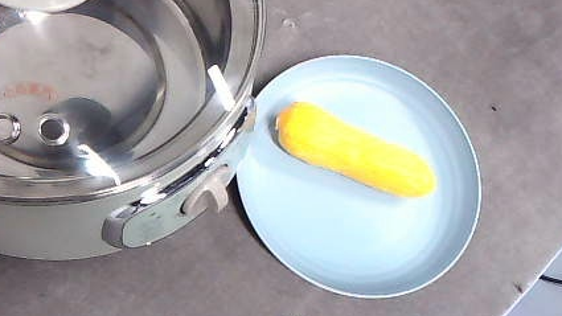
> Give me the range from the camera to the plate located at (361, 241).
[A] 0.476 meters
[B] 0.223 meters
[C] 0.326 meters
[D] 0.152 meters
A
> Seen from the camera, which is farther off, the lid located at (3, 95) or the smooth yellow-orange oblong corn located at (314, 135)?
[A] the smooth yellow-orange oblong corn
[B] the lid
A
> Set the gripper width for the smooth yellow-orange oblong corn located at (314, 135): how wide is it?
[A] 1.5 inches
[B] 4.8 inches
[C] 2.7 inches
A
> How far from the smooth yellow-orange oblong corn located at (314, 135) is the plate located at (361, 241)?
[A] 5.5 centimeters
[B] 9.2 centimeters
B
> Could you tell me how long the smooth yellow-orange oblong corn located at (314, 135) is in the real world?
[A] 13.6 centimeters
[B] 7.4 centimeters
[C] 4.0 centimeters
A
